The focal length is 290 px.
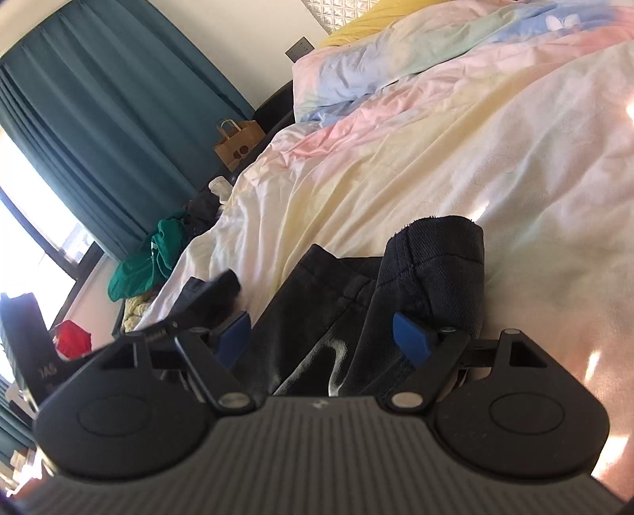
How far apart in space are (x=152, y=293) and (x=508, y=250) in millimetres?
1419

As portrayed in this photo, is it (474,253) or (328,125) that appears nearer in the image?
(474,253)

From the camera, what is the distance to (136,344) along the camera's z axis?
0.07m

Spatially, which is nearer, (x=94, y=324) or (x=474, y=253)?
(x=474, y=253)

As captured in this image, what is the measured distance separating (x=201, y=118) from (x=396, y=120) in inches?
59.95

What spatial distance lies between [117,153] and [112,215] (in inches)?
13.41

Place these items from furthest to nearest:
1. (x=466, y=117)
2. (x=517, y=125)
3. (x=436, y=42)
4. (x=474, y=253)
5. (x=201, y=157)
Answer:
(x=201, y=157) → (x=436, y=42) → (x=466, y=117) → (x=517, y=125) → (x=474, y=253)

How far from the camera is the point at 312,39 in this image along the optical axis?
108.2cm

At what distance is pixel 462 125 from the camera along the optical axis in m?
0.26

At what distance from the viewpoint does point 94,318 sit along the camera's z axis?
126.5 centimetres

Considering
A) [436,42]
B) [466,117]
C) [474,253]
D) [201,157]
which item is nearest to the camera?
[474,253]

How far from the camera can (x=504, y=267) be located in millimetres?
150

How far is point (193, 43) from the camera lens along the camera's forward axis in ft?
4.64

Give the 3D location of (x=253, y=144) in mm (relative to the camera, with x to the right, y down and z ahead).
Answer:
(-358, -526, 1432)

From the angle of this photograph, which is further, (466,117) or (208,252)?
(208,252)

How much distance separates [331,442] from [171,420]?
32 millimetres

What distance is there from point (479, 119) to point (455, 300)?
23.0 centimetres

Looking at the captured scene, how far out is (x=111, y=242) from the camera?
124.6 cm

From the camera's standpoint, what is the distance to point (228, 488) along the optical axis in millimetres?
33

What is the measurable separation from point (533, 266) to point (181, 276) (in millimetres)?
549

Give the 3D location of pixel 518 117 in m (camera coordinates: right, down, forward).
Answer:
(0.175, -0.115, 0.202)

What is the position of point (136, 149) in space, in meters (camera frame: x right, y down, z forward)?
(-1.018, -0.525, 1.318)

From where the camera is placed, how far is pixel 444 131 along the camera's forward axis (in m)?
0.29
